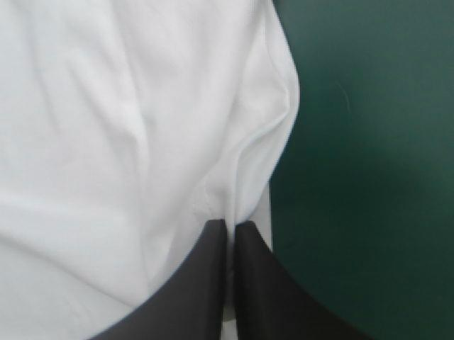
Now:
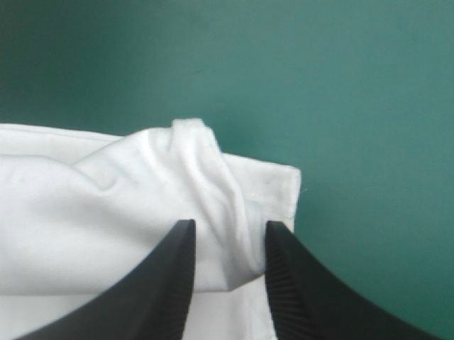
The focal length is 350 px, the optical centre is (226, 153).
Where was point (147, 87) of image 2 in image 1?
out of view
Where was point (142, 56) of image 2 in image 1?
out of view
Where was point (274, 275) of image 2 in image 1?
on the gripper
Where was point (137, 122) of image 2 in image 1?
out of view
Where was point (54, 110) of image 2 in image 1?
out of view
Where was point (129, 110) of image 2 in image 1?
out of view
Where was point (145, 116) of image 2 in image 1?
out of view
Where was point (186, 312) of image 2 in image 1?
on the gripper
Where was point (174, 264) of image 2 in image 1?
on the gripper
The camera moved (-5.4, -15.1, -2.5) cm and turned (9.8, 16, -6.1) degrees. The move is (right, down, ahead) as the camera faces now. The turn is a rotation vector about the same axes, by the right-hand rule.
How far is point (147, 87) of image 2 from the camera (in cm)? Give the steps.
In image 1: out of view, so can't triangulate
Depth ≈ 17.2 cm
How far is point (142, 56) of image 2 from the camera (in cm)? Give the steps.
In image 1: out of view, so can't triangulate
Depth ≈ 17.1 cm
